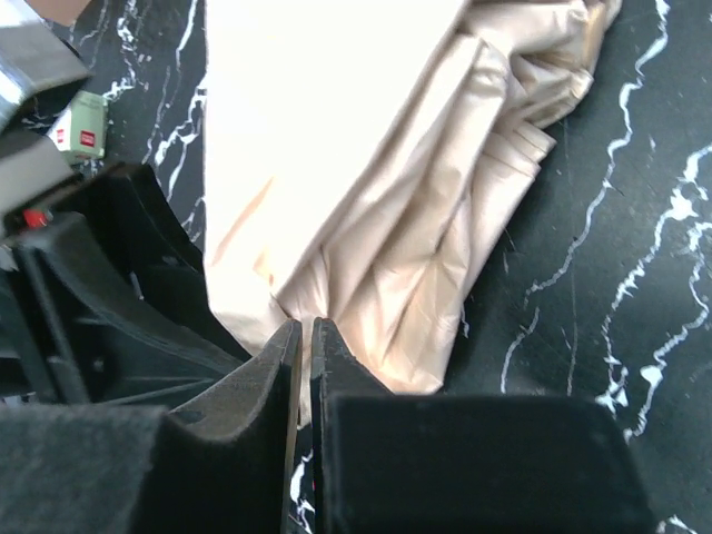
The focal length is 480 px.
Say whether the black marbled table at (x=659, y=223) sits closer to the lens than the spot at (x=276, y=254) does. Answer in JSON.
=> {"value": false}
Which would the camera see as farther away: the spot at (x=239, y=444) or the umbrella at (x=381, y=167)? Answer in JSON.
=> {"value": "umbrella at (x=381, y=167)"}
Could you check which is nearer to the camera, the spot at (x=564, y=441) or the spot at (x=125, y=99)? Answer in JSON.
=> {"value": "spot at (x=564, y=441)"}
camera to the spot at (x=75, y=386) distance pls
I need it in cm. Answer in JSON.
=> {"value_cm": 18.1}
Depth comparison between the spot at (x=402, y=82) and the spot at (x=506, y=308): which is farther? Answer in JSON.
=> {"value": "spot at (x=506, y=308)"}
Next, the distance between the spot at (x=125, y=99) and the umbrella at (x=381, y=167). I need it in cm. Answer in JSON.
=> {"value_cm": 35.0}
